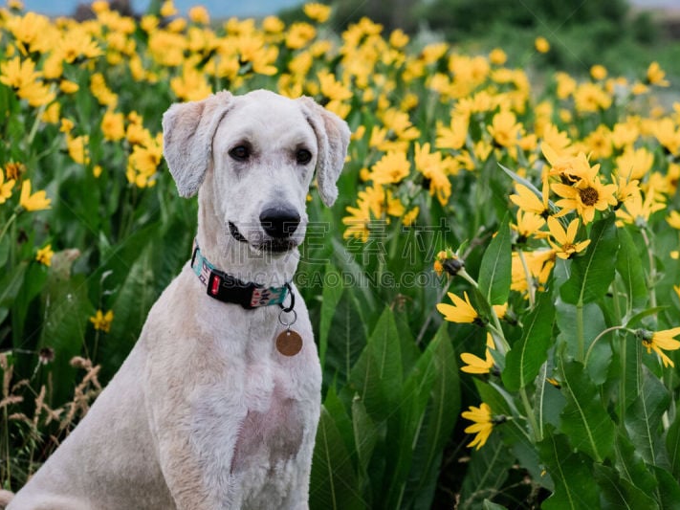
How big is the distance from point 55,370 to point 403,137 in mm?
2206

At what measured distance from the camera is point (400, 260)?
378 centimetres

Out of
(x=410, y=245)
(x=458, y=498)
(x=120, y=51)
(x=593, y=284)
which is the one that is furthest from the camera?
(x=120, y=51)

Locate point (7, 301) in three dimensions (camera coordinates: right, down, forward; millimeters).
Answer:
(-1382, 195, 3785)

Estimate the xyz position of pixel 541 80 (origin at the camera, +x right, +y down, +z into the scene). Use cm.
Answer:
(379, -327, 1716)

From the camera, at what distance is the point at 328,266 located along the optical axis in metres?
3.53

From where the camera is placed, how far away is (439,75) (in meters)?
7.13

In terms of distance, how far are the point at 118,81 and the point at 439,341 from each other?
16.7 ft

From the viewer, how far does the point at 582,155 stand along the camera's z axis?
236 centimetres

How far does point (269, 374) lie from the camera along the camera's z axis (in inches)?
97.4

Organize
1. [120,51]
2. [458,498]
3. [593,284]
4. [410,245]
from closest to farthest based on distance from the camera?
[593,284] → [458,498] → [410,245] → [120,51]

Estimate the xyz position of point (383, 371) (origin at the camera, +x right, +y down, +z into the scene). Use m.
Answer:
(0.15, 0.42, 3.25)

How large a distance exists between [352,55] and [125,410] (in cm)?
508

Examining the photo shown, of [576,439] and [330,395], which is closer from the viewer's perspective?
[576,439]

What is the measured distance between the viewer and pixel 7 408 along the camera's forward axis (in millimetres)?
3607

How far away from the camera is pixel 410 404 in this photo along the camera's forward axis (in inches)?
126

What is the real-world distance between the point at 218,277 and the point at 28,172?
2132 millimetres

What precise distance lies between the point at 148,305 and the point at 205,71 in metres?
2.29

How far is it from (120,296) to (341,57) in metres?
2.94

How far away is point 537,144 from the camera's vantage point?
4755 mm

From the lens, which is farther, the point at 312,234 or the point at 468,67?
the point at 468,67

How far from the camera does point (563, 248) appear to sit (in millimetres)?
2474
